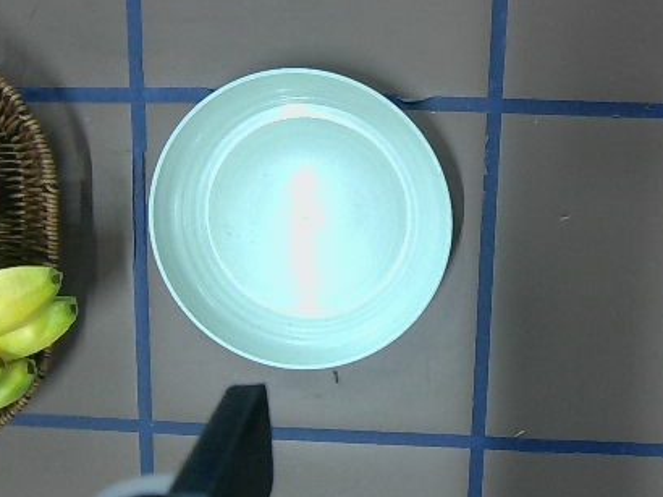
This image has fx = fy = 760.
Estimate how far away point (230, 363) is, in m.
0.53
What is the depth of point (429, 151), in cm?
47.9
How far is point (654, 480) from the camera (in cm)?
53.8
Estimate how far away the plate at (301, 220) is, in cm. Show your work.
Physical size ≈ 20.0 cm
Edges: (191, 110), (408, 328)
Apparent size = √((408 − 191)² + (328 − 110)²) = 308 px
Depth = focal length × physical size ÷ apparent size = 760 × 20.0 ÷ 308 = 49.4 cm
